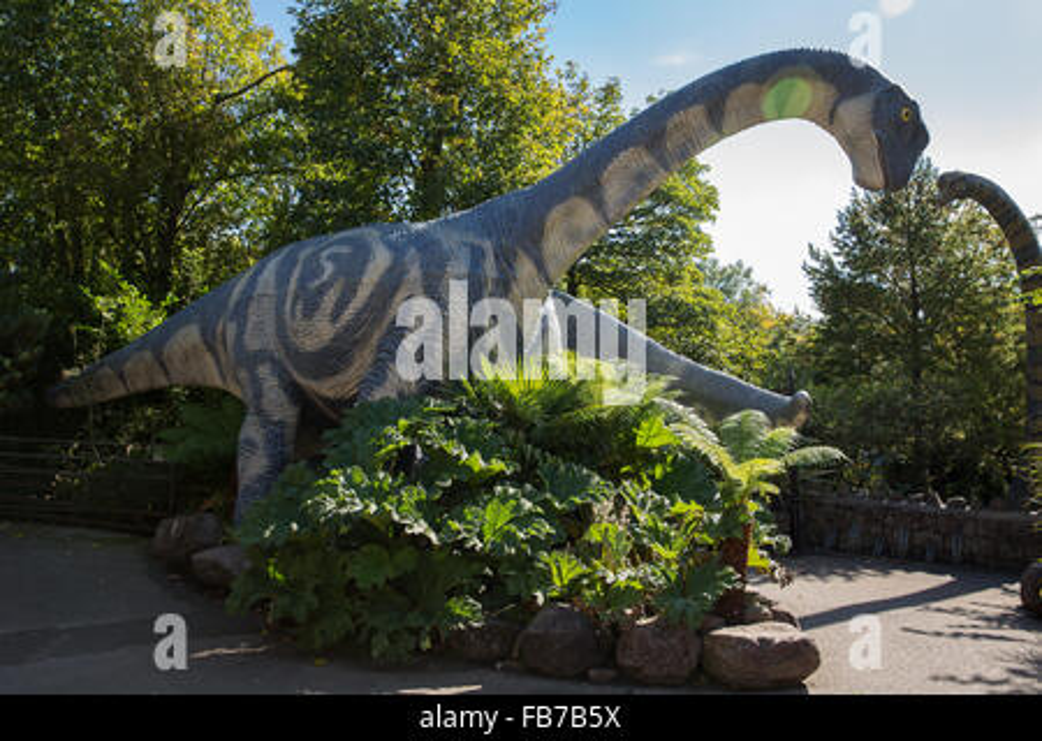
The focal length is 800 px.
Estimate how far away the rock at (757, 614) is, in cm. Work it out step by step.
Edge pixels: (743, 612), (772, 612)
Physical span: about 17.1 cm
Span in the image = 772 - 743 = 29 px
Depth = focal length * physical span / span in the image = 800 * 17.1 / 29 = 471.7 cm
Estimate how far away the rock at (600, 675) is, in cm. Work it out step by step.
Edge pixels: (586, 674), (618, 677)
Physical span: about 16.9 cm
Span in the image = sqrt((618 - 586)^2 + (677 - 674)^2) = 32 px
Depth = focal length * physical span / span in the image = 800 * 16.9 / 32 = 422.5 cm
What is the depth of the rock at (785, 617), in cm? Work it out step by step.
Edge pixels: (769, 610), (799, 619)
Physical span: about 19.5 cm
Span in the image = sqrt((799 - 769)^2 + (619 - 610)^2) = 31 px
Depth = focal length * physical span / span in the image = 800 * 19.5 / 31 = 503.2 cm
